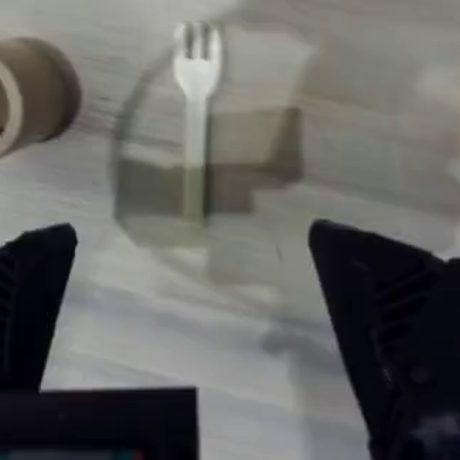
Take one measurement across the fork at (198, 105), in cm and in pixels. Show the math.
Physical span ≈ 11.0 cm
Edges: (198, 21), (198, 221)
Apparent span = 221 − 21 = 200 px
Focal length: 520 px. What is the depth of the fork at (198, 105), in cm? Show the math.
Distance from the camera = focal length × physical span / apparent span = 520 × 11.0 / 200 = 28.6 cm
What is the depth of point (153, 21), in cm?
27.6
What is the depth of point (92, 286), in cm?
32.5
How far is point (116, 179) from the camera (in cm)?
30.3
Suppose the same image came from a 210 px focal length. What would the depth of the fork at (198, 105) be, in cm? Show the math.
Distance from the camera = focal length × physical span / apparent span = 210 × 11.0 / 200 = 11.6 cm
